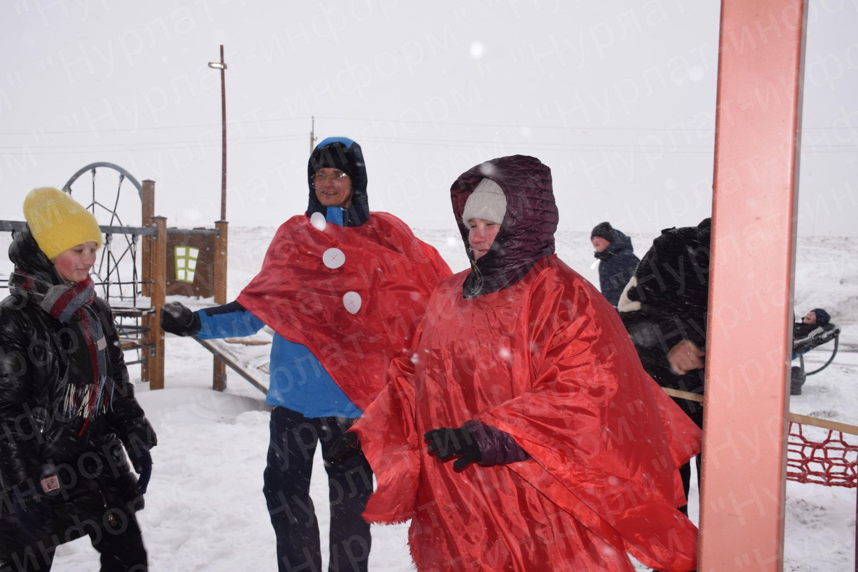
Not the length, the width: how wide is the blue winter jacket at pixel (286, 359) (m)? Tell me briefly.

roughly 0.60 metres

